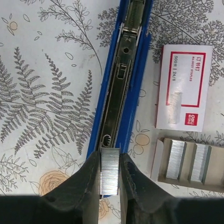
Length of the red-and-white staple box lid at (184, 87) (longest side)? In centimeters, please. Just the number. Answer: 6.7
Quick one: depth of the open blue stapler at (124, 79)? In centimeters, please. Just the number. Answer: 17.5
For my lab report, what is the width of the red-and-white staple box lid at (184, 87)? In centimeters, please. Just the number. Answer: 3.8
Based on this photo, what's the distance between the red-and-white staple box lid at (184, 87) and the open blue stapler at (124, 79)? In centimeters, please. Just the number. Answer: 5.0
